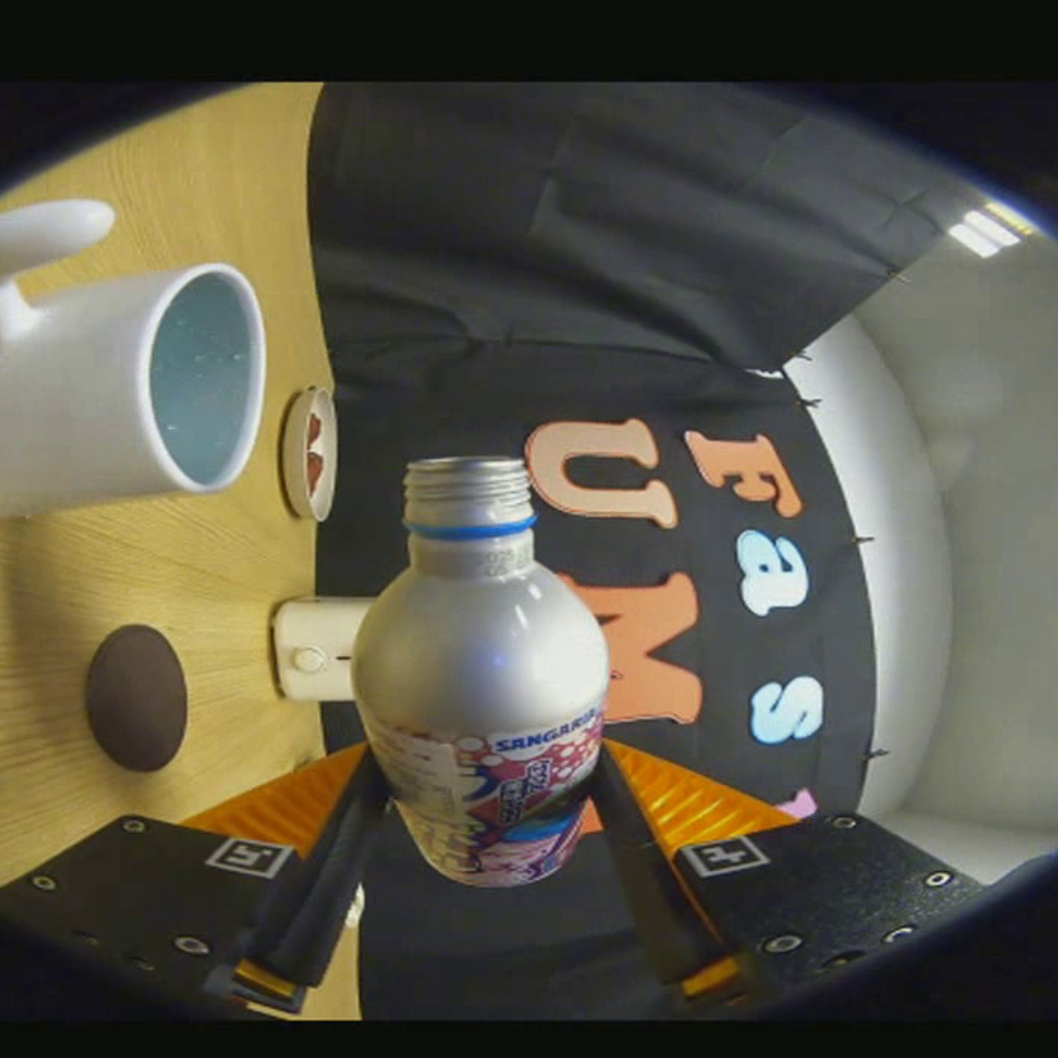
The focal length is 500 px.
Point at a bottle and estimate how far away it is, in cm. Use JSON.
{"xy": [480, 641], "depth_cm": 10.2}
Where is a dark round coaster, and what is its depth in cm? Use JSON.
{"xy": [138, 695], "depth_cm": 21.0}
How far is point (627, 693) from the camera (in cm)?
81.7
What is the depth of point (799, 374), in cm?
115.6
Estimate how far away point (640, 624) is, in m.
0.844
